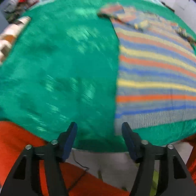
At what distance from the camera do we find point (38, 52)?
20.3 centimetres

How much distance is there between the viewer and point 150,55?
0.628ft

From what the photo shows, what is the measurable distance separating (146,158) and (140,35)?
289 millimetres

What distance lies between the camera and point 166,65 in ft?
0.600

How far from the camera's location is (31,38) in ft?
0.734

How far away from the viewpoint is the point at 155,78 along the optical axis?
174 mm

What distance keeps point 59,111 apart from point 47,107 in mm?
29

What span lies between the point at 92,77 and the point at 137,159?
0.149 meters

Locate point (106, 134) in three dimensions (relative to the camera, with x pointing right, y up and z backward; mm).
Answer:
(14, -62, -151)

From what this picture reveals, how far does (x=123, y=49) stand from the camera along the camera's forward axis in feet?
0.638

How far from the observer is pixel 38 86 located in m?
0.168

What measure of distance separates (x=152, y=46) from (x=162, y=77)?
0.098 m

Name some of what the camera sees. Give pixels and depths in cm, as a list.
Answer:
- striped knitted garment [160,75]: 17.6 cm
- green fuzzy cloth [62,67]: 18.3 cm

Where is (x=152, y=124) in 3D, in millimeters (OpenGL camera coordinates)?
(107, -51, -154)

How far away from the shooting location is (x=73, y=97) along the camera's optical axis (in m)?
0.162
